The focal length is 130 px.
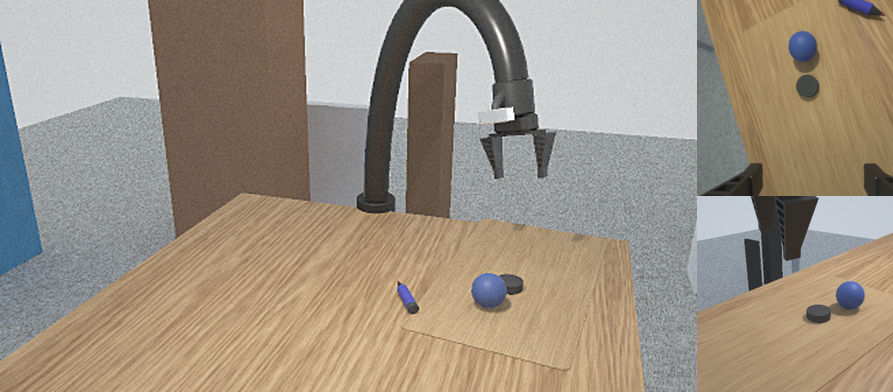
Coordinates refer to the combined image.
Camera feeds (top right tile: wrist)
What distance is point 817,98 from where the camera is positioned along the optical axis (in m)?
0.271

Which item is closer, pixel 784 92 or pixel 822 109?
pixel 822 109

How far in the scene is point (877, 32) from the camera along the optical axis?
0.240 meters

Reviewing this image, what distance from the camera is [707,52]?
1692 mm

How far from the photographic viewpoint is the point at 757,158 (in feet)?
1.029

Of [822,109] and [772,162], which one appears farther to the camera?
[772,162]

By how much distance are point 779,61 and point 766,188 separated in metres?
0.286

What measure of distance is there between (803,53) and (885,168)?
250mm

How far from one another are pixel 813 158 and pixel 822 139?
4.2cm

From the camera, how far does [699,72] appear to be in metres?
1.708

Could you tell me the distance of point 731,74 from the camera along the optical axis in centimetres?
36.0

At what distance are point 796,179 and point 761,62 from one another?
0.276 metres

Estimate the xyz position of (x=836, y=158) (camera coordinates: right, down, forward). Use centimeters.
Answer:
(8.0, 11.7, 24.9)

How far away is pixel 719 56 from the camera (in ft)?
1.249

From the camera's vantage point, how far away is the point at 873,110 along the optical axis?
9.11 inches

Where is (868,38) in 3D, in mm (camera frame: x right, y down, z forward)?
(143, -116, 245)
